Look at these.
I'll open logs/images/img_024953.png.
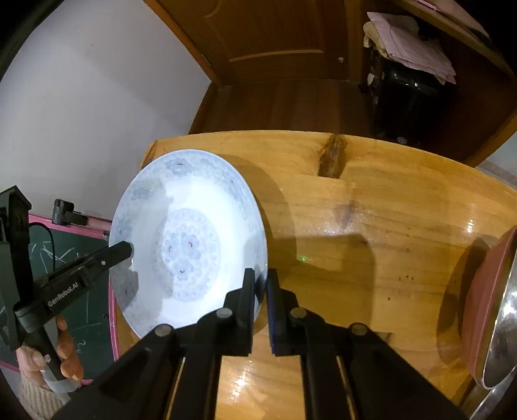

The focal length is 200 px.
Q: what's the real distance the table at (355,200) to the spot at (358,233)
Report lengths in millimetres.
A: Approximately 24 mm.
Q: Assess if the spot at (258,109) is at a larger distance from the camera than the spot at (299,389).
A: Yes.
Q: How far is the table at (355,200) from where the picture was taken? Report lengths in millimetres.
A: Approximately 133 mm.
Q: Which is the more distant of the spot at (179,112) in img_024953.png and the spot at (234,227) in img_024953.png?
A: The spot at (179,112) in img_024953.png.
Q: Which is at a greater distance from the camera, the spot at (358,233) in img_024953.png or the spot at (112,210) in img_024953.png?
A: The spot at (112,210) in img_024953.png.
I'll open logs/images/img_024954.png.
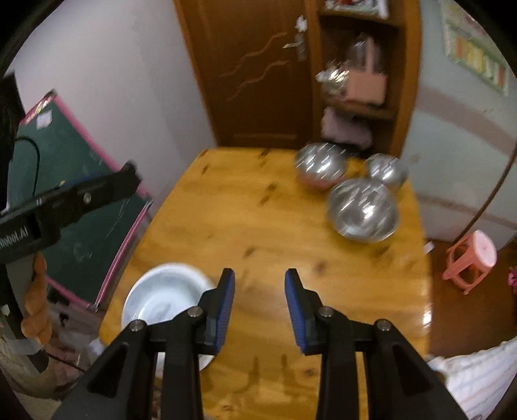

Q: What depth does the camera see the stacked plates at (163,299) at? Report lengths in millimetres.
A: Approximately 328 mm.
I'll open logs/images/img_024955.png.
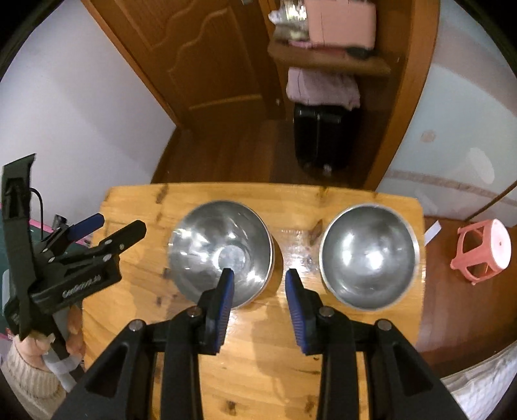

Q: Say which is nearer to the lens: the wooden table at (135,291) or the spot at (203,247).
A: The spot at (203,247).
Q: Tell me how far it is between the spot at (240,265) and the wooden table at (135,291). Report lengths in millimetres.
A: Approximately 224 mm.
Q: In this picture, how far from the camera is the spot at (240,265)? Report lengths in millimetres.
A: Approximately 219 mm.
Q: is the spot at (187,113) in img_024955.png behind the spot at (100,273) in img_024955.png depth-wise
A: Yes.
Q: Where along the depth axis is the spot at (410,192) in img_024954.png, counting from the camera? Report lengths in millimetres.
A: Approximately 402 mm.
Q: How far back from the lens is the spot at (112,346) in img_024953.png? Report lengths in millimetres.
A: Approximately 372 mm.
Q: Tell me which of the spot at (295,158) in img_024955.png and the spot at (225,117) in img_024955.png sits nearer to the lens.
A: The spot at (295,158) in img_024955.png.
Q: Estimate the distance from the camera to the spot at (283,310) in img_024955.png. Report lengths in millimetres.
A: Approximately 228 mm.
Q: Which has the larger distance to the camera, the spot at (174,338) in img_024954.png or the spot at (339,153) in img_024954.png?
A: The spot at (339,153) in img_024954.png.
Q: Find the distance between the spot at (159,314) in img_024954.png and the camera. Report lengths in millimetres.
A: Approximately 311 mm.
